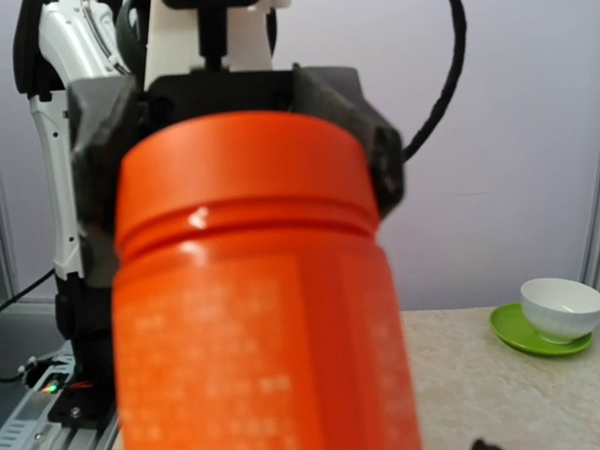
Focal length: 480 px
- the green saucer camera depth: 65.7 centimeters
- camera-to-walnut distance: Not in view
